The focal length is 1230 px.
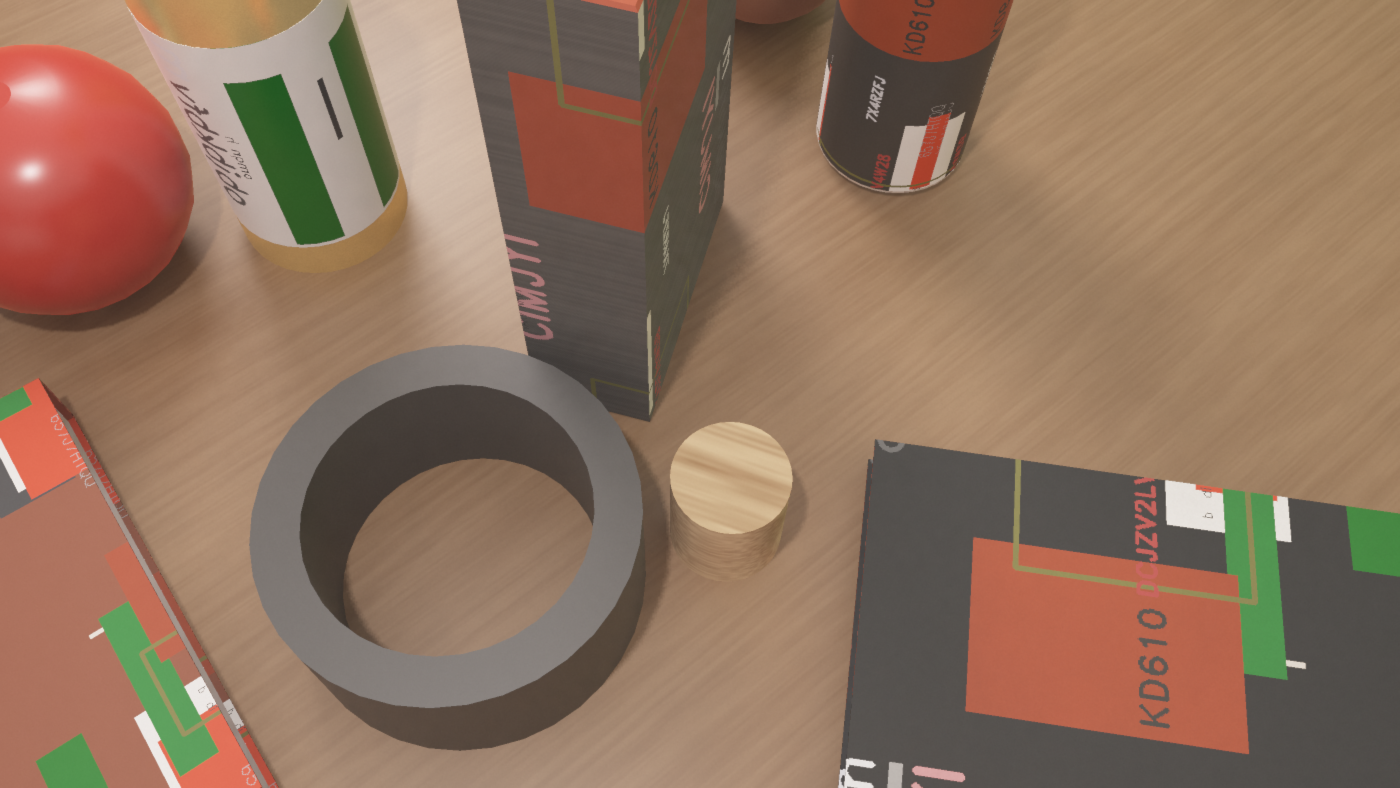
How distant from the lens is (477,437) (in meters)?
0.367

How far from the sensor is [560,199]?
11.58 inches

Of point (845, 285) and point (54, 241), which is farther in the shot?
point (845, 285)

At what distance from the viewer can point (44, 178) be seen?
343 millimetres

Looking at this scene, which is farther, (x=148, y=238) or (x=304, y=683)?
(x=148, y=238)

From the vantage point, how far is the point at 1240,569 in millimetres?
352

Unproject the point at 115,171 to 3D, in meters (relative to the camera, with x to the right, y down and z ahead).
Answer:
(-0.168, -0.064, 0.354)

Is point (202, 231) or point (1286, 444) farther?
point (202, 231)

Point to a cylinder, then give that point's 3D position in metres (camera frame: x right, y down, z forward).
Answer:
(728, 500), at (0.008, 0.029, 0.334)

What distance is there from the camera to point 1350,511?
0.362 metres

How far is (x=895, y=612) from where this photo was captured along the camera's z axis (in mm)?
344

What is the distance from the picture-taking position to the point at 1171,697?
0.335 m

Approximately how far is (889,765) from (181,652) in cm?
18.9

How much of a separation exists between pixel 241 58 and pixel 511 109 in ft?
0.323

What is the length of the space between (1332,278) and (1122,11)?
13.3cm

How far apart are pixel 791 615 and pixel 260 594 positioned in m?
0.147

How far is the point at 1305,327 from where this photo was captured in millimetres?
409

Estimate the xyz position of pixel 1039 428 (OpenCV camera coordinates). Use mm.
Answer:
(107, 11, 389)
